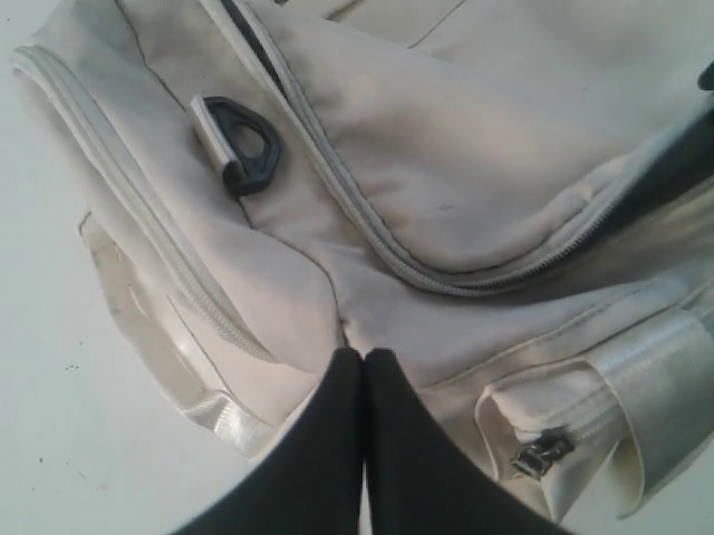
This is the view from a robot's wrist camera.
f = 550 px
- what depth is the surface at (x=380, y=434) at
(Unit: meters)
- Somewhere near 0.084 meters.
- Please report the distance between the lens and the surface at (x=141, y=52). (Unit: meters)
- The surface at (x=141, y=52) sits about 0.239 meters away.
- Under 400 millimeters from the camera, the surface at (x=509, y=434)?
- Yep
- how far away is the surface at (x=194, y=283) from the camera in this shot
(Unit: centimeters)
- It's about 18.7 centimeters away.
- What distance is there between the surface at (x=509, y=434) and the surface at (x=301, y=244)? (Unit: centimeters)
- 9.4 centimeters or so.
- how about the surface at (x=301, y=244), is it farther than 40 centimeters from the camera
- Nope
